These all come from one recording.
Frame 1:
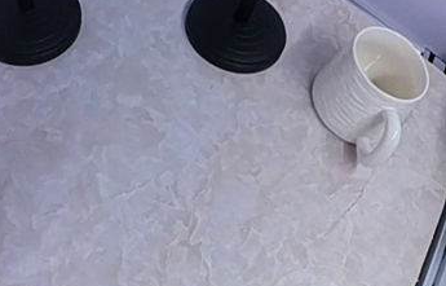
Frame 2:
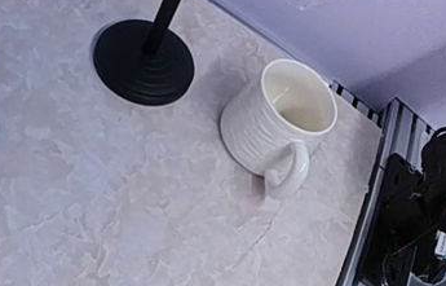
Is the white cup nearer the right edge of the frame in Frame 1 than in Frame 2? Yes
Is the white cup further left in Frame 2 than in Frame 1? Yes
